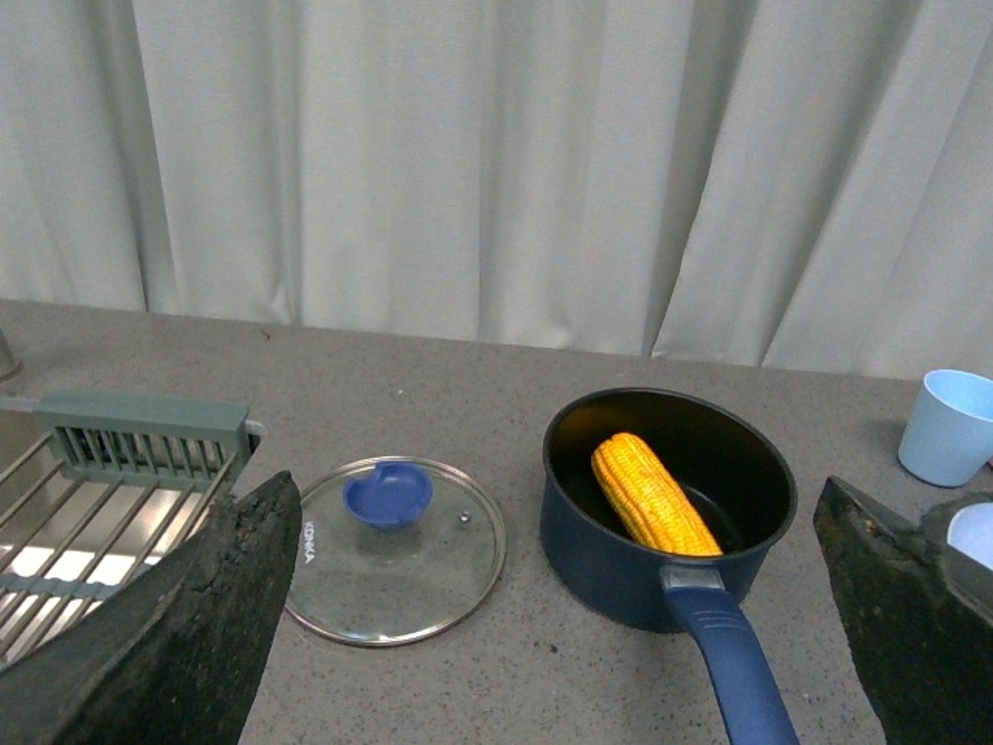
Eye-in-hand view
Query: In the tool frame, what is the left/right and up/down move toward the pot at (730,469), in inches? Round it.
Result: 7 inches right and 9 inches down.
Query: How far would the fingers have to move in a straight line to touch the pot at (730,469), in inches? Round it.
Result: ~16 inches.
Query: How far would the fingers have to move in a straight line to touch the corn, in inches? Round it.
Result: ~13 inches.
